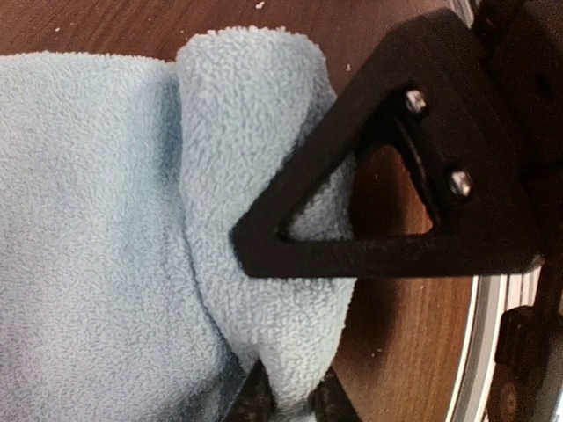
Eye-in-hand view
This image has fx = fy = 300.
> is pixel 73,393 further away than 5 centimetres from cam
yep
> Between pixel 189,134 and pixel 38,322, what's the distance? Measure in centimeters.
7.9 centimetres
> What depth does the camera see pixel 38,322 at? Measure in centimeters.
6.8 centimetres
